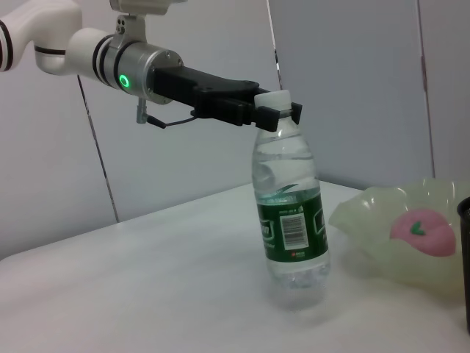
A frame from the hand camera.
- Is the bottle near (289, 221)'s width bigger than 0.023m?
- yes
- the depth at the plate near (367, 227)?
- I'd estimate 0.534m.
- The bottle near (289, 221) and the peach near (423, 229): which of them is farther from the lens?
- I'd go with the peach.
